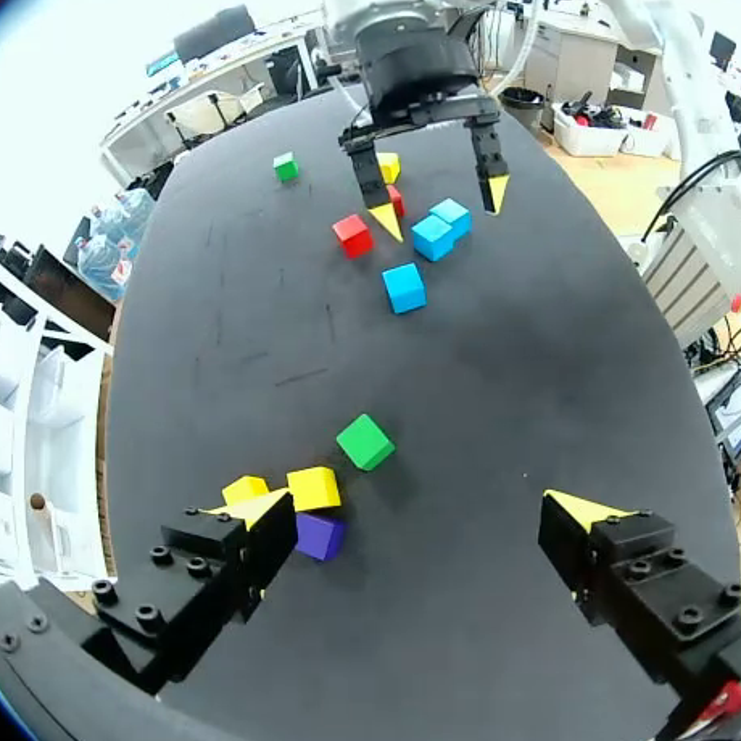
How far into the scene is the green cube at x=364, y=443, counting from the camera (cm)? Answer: 24.6 cm
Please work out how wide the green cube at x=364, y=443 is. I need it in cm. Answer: 3.2 cm
